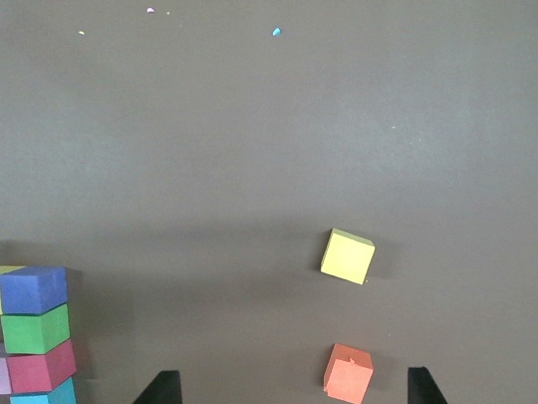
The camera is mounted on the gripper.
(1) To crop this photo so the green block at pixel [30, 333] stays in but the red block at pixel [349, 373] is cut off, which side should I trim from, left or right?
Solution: right
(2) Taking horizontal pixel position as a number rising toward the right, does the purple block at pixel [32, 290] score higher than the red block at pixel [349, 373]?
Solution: no
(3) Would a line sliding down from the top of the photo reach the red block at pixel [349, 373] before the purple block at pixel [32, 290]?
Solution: no
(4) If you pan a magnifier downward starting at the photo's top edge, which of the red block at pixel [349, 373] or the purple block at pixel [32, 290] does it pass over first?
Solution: the purple block
